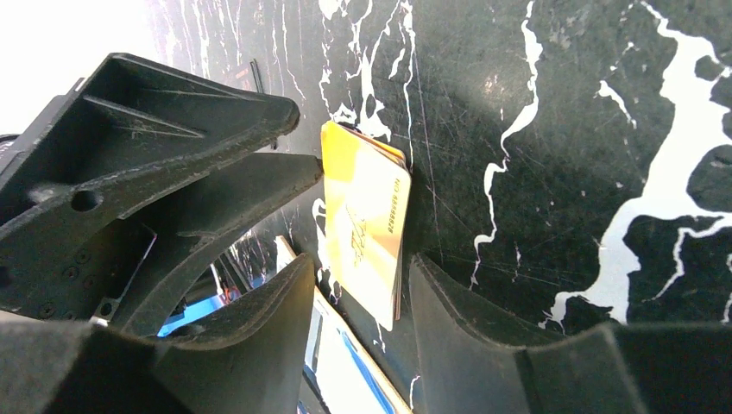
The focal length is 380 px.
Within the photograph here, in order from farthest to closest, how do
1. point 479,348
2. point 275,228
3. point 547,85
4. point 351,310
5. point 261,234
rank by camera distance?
point 261,234
point 275,228
point 351,310
point 547,85
point 479,348

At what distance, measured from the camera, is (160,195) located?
140mm

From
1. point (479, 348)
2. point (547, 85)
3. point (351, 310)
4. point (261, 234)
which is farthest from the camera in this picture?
point (261, 234)

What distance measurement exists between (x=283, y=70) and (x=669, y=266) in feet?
0.596

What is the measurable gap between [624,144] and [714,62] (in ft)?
0.064

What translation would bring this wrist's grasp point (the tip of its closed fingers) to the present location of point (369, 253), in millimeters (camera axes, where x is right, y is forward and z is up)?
(3, 19, 0)

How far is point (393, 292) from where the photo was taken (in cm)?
16.5

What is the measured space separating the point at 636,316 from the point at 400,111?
91mm

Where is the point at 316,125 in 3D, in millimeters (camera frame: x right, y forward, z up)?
(-25, 186, 42)

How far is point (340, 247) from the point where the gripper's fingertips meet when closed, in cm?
4.2

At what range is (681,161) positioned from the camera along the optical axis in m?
0.072

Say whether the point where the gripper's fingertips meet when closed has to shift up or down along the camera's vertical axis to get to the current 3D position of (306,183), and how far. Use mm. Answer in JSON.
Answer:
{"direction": "up", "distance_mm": 32}

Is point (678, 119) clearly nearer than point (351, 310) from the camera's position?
Yes

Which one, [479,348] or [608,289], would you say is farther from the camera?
[608,289]

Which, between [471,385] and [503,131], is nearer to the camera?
[471,385]

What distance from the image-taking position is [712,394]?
30mm

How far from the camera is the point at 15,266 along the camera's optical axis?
120mm

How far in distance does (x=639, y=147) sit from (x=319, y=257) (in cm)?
18.5

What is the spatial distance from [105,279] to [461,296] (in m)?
0.158

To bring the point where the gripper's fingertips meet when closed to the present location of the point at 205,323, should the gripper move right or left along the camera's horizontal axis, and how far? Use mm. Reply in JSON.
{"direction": "left", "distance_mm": 32}

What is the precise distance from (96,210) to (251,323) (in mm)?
90

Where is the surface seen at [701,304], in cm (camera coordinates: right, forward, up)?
(6.9, 7.7, -1.9)

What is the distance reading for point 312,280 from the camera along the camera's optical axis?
13.9cm

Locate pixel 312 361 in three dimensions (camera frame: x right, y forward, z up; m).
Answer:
(-0.043, 0.295, -0.120)

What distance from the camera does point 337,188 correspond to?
0.576ft

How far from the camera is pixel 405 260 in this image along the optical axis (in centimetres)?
15.7

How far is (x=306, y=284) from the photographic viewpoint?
0.128m
